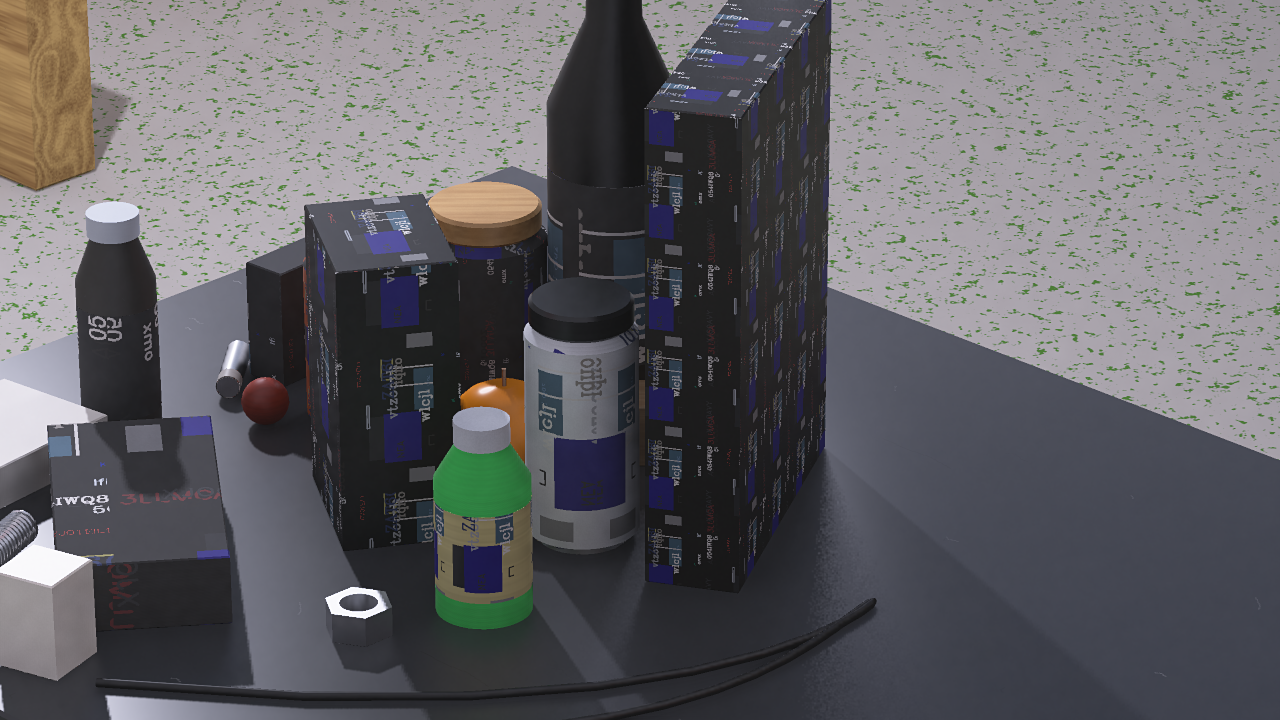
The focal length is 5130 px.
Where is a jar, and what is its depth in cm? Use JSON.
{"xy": [582, 414], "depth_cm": 273.8}
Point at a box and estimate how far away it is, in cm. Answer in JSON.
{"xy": [380, 364], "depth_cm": 274.2}
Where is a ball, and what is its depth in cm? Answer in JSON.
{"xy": [265, 401], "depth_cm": 291.2}
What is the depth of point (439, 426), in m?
2.765
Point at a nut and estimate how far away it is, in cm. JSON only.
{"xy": [359, 616], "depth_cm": 267.7}
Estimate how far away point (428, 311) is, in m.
2.735
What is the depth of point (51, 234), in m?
5.168
